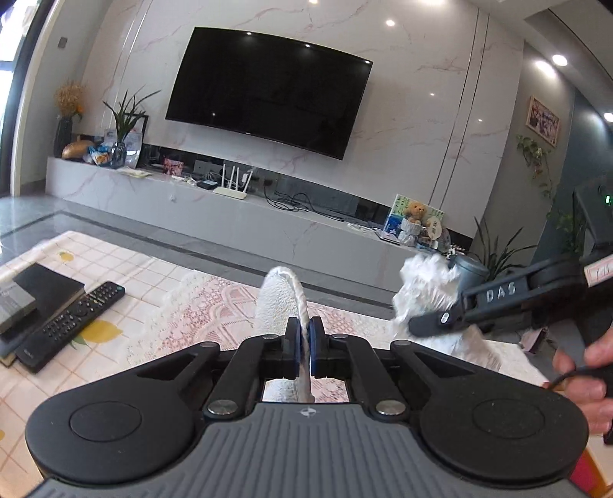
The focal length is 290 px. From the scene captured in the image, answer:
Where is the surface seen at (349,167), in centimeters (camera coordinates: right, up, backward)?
(27.0, 57.7, -177.7)

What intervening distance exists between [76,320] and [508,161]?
2.495 meters

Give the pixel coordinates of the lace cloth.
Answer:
[215,310]

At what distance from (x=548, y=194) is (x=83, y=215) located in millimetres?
3612

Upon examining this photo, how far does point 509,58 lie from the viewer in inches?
54.94

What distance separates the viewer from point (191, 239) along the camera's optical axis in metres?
1.674

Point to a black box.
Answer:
[42, 291]

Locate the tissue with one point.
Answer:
[425, 295]

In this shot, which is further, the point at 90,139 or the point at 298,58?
the point at 90,139

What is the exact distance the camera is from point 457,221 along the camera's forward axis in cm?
187.8

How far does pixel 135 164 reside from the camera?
5.665 feet

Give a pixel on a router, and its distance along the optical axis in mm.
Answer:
(232, 184), 1782 mm

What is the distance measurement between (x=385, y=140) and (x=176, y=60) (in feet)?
5.130

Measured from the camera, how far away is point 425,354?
0.285 ft

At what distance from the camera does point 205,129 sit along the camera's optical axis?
1695mm

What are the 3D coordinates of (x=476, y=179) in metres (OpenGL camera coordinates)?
(1.218, 0.563, -1.761)

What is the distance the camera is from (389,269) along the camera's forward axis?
174.2cm

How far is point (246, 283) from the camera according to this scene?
4.660ft

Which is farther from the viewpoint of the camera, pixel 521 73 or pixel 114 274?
pixel 521 73

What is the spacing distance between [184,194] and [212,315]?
140.6 centimetres

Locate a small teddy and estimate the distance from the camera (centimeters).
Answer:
[416, 215], 180.7 centimeters
